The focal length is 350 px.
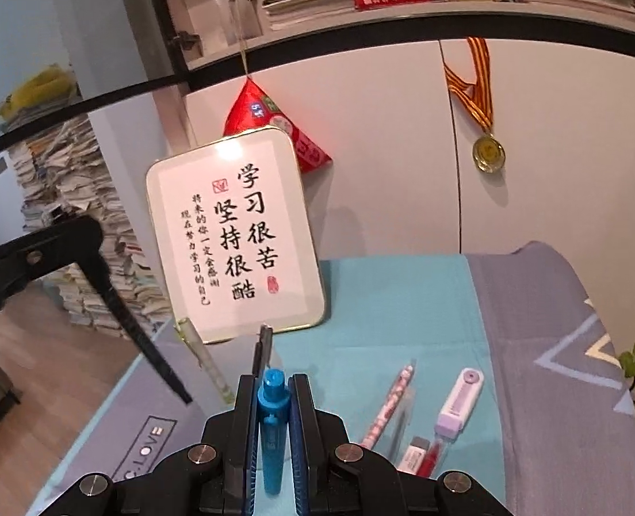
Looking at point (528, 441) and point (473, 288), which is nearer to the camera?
point (528, 441)

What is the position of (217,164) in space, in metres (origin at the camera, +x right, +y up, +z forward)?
(-0.117, 0.114, 0.404)

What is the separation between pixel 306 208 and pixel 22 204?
4.789 feet

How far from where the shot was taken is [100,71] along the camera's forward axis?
597 mm

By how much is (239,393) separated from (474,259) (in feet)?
1.476

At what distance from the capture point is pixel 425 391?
0.304 meters

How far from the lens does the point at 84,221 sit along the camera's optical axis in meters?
0.130

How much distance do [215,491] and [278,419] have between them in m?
0.042

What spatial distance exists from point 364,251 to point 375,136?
0.793 ft

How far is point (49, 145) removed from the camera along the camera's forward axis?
36.67 inches

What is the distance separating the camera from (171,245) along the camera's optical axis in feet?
1.352

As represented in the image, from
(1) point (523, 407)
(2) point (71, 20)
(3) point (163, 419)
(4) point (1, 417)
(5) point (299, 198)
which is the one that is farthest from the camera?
(4) point (1, 417)

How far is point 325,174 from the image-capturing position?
669 millimetres

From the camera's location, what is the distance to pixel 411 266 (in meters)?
0.489

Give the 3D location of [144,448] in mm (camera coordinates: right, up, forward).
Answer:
(-171, -191, 287)

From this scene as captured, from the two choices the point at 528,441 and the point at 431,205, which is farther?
the point at 431,205

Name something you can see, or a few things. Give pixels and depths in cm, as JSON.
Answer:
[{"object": "blue pen", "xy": [273, 441], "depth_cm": 10.7}]

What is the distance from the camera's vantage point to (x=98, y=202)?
0.959 meters
